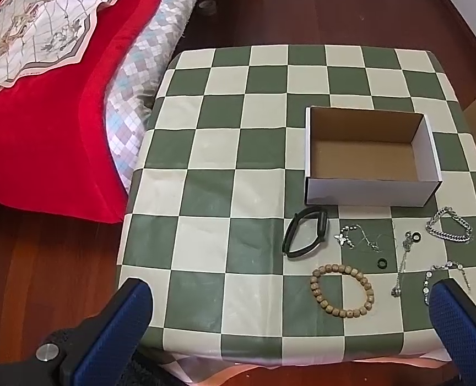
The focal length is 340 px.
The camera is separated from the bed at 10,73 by 69.7 cm.
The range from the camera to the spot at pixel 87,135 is 58.7 cm.
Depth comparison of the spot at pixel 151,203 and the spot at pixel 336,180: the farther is the spot at pixel 151,203.
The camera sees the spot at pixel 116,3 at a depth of 76.8 cm.
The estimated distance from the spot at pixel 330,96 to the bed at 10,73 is 79.1 cm.
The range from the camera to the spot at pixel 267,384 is 72.5 cm.
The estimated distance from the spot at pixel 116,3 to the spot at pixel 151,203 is 62.1 cm.
